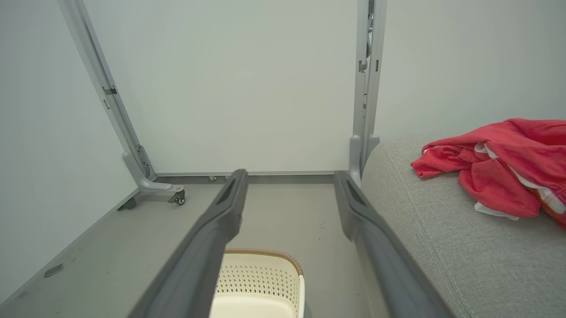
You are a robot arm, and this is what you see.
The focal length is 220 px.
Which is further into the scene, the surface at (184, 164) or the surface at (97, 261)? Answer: The surface at (184, 164)
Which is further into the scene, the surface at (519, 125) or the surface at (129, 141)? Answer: The surface at (129, 141)
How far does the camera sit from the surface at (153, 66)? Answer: 828 mm
